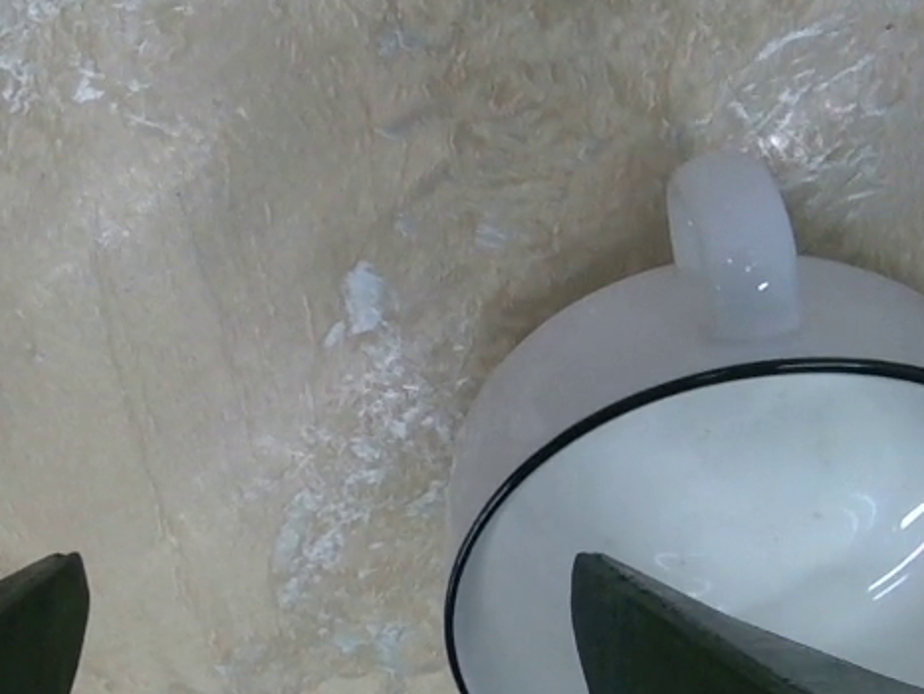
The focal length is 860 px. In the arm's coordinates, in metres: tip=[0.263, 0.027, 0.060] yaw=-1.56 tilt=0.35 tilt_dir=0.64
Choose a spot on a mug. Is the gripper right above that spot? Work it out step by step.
Mug: pixel (752, 429)
Going straight down, the gripper lands at: (375, 410)
Offset right in the image ≈ 0.080 m
Offset up in the image ≈ 0.004 m
Image right, in the arm's axes = (cos(yaw), sin(yaw)) = (cos(-1.56), sin(-1.56)) = (0.011, -1.000)
Image up, in the arm's axes = (-sin(yaw), cos(yaw)) = (1.000, 0.011)
Move = offset right * image right + offset up * image up = 0.080 * (0.011, -1.000) + 0.004 * (1.000, 0.011) = (0.005, -0.080) m
New position = tip + move = (0.263, 0.027) + (0.005, -0.080) = (0.268, -0.053) m
Distance to move = sqrt(0.005^2 + (-0.080)^2) = 0.080 m
Lined up (within 0.02 m)? 0.080 >= 0.02, so no
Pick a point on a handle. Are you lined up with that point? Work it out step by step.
Handle: pixel (728, 221)
Going straight down, the gripper lands at: (375, 410)
Offset right in the image ≈ 0.059 m
Offset up in the image ≈ 0.058 m
Image right, in the arm's axes = (cos(yaw), sin(yaw)) = (cos(-1.56), sin(-1.56)) = (0.011, -1.000)
Image up, in the arm's axes = (-sin(yaw), cos(yaw)) = (1.000, 0.011)
Move = offset right * image right + offset up * image up = 0.059 * (0.011, -1.000) + 0.058 * (1.000, 0.011) = (0.059, -0.058) m
New position = tip + move = (0.263, 0.027) + (0.059, -0.058) = (0.322, -0.031) m
Distance to move = sqrt(0.059^2 + (-0.058)^2) = 0.083 m
Lined up (within 0.02 m)? 0.083 >= 0.02, so no
